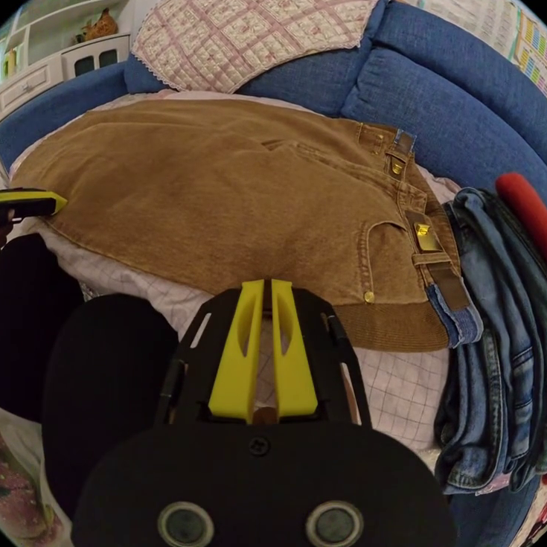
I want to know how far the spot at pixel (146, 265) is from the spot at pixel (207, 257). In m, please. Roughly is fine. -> 0.12 metres
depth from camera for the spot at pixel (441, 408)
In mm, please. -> 312 millimetres
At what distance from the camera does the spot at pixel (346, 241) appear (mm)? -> 443 millimetres
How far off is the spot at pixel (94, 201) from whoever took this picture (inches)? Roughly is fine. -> 18 inches
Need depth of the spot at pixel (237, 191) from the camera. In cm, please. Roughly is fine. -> 48 centimetres
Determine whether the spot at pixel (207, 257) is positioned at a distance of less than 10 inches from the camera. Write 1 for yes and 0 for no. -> 0
